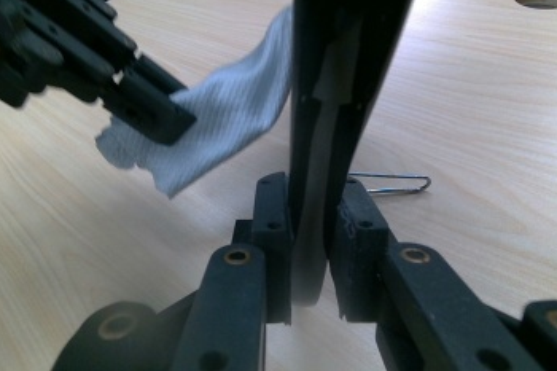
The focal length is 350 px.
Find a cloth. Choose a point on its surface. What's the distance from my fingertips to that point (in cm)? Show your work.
Where the fingertips would meet: at (303, 201), depth ≈ 11.2 cm
Cloth: at (236, 102), depth ≈ 17.0 cm
Forward = object depth - fingertip depth = 17.0 - 11.2 = 5.8 cm
Right of the fingertips ≈ -2.8 cm
Down from the fingertips ≈ -4.5 cm
Distance = √(forward² + right² + down²) = √(5.8² + (-2.8)² + (-4.5)²) = 7.9 cm
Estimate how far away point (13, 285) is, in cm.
22.1
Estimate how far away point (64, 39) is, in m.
0.14
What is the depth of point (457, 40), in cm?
31.0
